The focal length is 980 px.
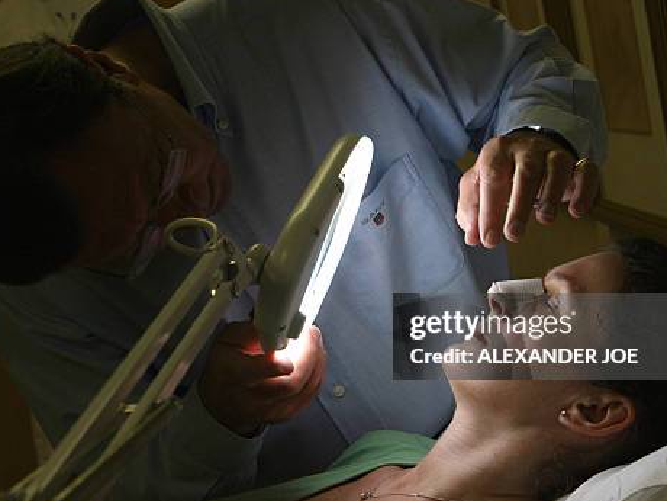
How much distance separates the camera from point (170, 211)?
936mm

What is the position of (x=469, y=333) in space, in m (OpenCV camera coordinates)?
(0.15, 0.09, 1.09)

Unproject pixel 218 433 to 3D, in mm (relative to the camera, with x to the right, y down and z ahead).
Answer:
(-115, 183, 980)

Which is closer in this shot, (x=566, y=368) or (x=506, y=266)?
(x=566, y=368)

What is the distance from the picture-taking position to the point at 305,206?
0.69 metres

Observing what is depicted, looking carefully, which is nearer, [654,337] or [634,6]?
[654,337]

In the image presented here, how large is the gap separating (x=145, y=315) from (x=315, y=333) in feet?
0.92

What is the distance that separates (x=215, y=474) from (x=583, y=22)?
3.10 feet

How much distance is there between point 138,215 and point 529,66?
512mm

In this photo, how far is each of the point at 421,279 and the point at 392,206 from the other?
0.09 metres

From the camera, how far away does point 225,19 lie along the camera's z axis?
3.81 ft

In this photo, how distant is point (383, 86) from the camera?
115cm

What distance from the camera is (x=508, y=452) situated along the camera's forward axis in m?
1.06

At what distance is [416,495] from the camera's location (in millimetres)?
1085

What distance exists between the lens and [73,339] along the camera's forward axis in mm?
1109

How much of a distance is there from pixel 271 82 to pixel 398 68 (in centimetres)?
15

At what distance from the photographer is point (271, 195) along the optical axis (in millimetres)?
1121

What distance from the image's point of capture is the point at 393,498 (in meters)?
1.09

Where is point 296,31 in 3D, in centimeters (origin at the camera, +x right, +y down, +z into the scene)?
(-4, -26, 117)

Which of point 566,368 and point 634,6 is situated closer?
point 566,368

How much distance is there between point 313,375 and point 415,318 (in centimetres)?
26
